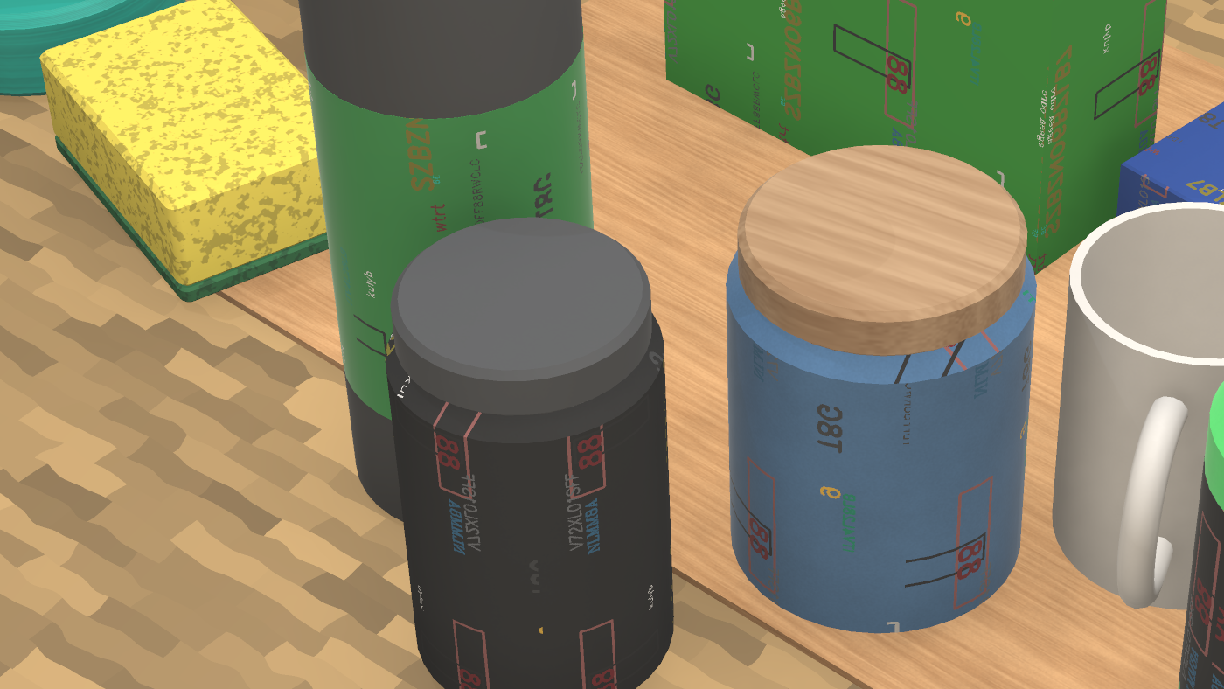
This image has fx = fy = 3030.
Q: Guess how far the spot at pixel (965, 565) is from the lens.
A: ~83.7 cm
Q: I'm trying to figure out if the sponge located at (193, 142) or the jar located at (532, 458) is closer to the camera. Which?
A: the jar
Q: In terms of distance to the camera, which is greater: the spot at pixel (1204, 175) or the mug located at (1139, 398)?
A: the spot at pixel (1204, 175)
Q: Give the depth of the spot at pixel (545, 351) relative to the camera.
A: ~76.1 cm
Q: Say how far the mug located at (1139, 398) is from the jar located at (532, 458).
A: ~16.9 cm
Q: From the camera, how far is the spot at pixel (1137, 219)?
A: ~85.0 cm
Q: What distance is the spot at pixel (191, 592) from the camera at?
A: ~88.1 cm
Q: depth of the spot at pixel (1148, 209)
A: ~85.2 cm
